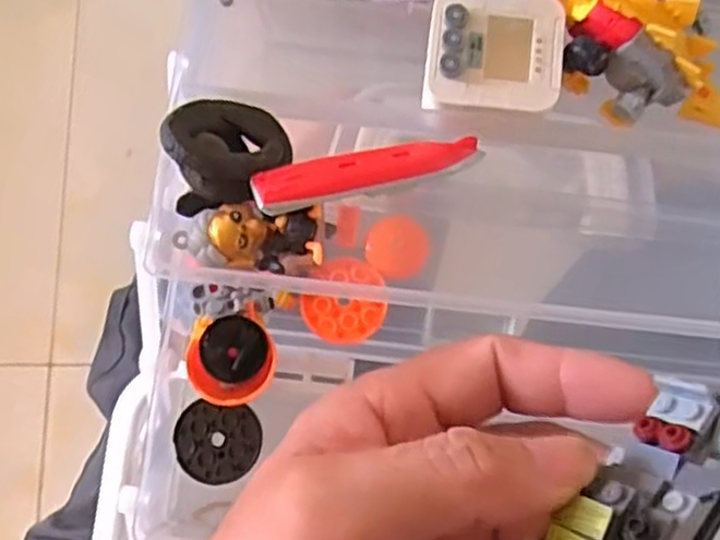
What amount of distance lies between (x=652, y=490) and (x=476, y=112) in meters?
0.124

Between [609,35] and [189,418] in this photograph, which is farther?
[189,418]

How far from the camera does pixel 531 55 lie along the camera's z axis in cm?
24.9

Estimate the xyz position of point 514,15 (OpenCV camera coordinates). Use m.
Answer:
(0.049, -0.081, 0.251)

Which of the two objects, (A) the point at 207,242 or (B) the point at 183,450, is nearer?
(A) the point at 207,242

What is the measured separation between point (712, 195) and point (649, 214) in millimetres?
42

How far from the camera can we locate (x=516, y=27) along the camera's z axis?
0.823ft

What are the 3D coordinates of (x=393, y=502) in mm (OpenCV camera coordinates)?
(8, 53, 180)

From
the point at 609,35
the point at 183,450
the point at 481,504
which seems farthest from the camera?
the point at 183,450

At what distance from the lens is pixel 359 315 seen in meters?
0.290

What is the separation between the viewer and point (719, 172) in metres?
0.374

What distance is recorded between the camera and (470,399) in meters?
0.227

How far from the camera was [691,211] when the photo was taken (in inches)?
15.06

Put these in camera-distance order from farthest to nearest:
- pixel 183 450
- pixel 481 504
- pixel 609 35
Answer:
1. pixel 183 450
2. pixel 609 35
3. pixel 481 504

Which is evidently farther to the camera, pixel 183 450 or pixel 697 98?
pixel 183 450

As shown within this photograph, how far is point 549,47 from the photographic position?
0.248 metres

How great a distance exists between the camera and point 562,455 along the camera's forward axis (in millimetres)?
195

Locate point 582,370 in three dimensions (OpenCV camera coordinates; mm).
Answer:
(63, 29, 225)

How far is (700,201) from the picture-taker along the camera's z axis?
37.9cm

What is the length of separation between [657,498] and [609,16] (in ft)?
0.466

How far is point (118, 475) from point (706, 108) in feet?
0.785

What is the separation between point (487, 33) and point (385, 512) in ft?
0.498

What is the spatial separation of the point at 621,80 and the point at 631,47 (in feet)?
0.049
